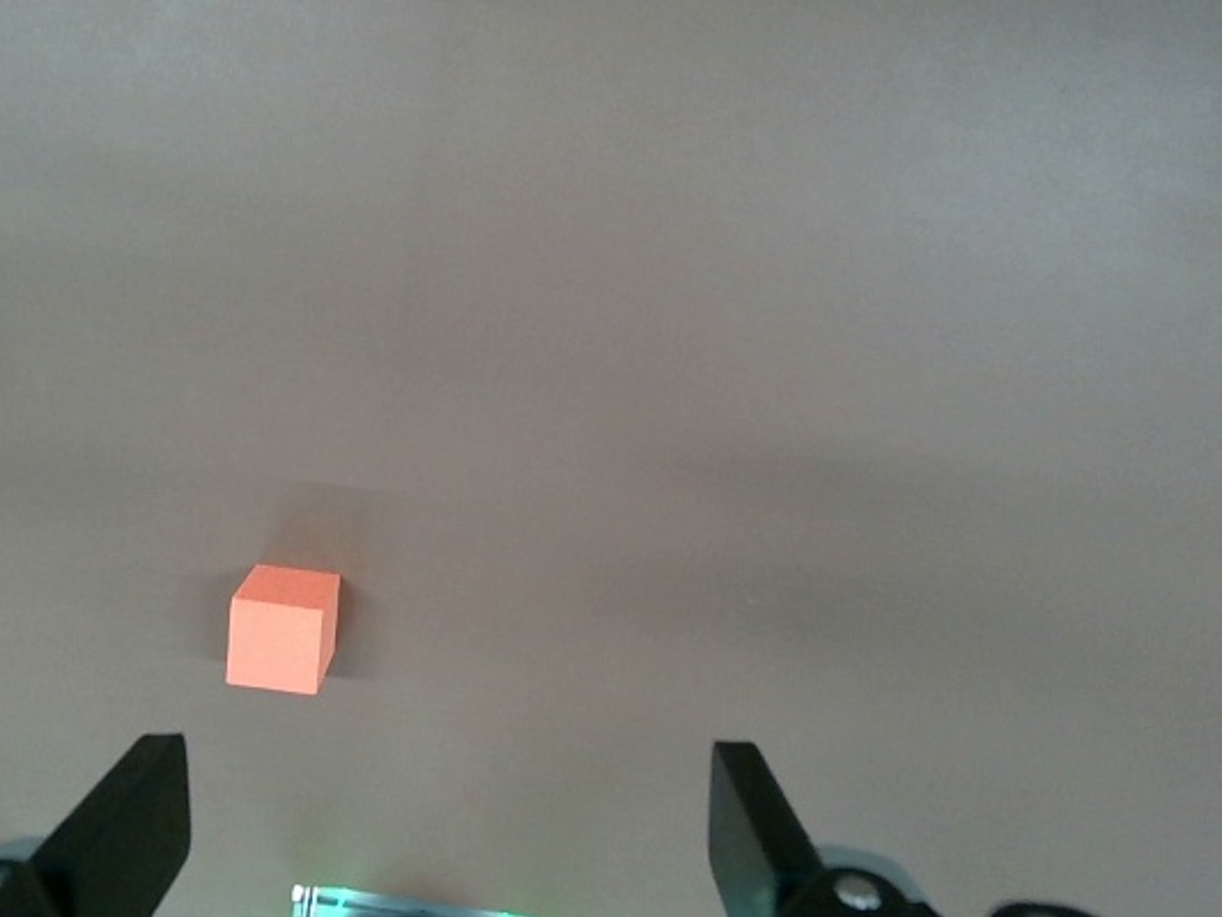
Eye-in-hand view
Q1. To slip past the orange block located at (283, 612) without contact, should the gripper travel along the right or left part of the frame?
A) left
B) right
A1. B

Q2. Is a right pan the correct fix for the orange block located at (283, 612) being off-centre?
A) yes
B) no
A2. B

